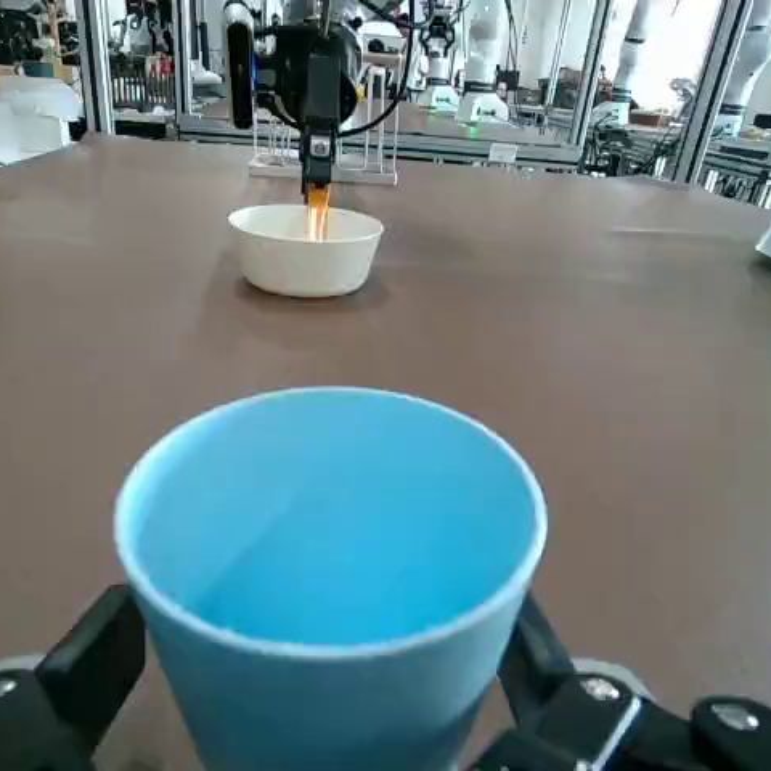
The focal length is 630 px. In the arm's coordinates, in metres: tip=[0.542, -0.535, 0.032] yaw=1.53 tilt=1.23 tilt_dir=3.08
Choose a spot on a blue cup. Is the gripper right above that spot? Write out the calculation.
Blue cup: at (331, 596)
Where the gripper would land: (324, 596)
Offset right in the picture ≈ 0.001 m
Offset up in the picture ≈ -0.001 m
Picture right, in the arm's axes = (cos(yaw), sin(yaw)) = (cos(1.53), sin(1.53)) = (0.041, 0.999)
Picture up, in the arm's axes = (-sin(yaw), cos(yaw)) = (-0.999, 0.041)
Move = offset right · picture right + offset up · picture up = 0.001 · (0.041, 0.999) + (-0.001) · (-0.999, 0.041) = (0.001, 0.001) m
New position = tip + move = (0.542, -0.535) + (0.001, 0.001) = (0.543, -0.534) m
Distance to move = √(0.001² + 0.001²) = 0.001 m
Lined up (within 0.02 m)? 0.001 < 0.02, so yes
